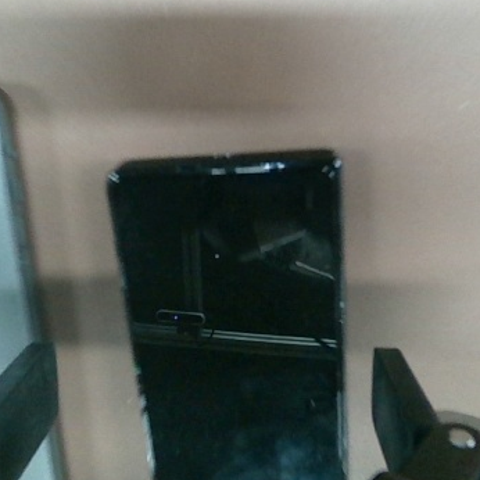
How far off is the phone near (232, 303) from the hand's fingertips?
Something like 0.018m.
